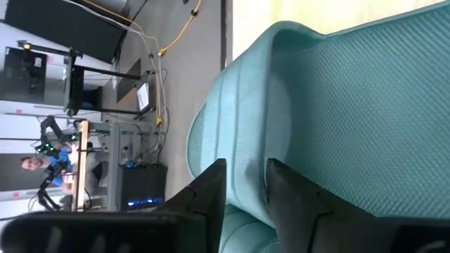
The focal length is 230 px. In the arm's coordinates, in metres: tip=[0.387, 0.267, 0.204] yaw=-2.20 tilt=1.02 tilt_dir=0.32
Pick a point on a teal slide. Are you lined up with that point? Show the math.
Teal slide: pixel (328, 102)
Where the gripper would land if lowered straight down: (248, 168)
Offset right in the image ≈ 0.024 m
Offset up in the image ≈ 0.033 m
Image right, in the arm's axes = (cos(yaw), sin(yaw)) = (cos(-2.20), sin(-2.20)) = (-0.589, -0.808)
Image up, in the arm's axes = (-sin(yaw), cos(yaw)) = (0.808, -0.589)
Move = offset right × image right + offset up × image up = 0.024 × (-0.589, -0.808) + 0.033 × (0.808, -0.589) = (0.013, -0.039) m
New position = tip + move = (0.387, 0.267) + (0.013, -0.039) = (0.400, 0.228) m
Length of the move = √(0.013² + (-0.039)²) = 0.041 m
Lined up (within 0.02 m)? 0.041 ≥ 0.02, so no
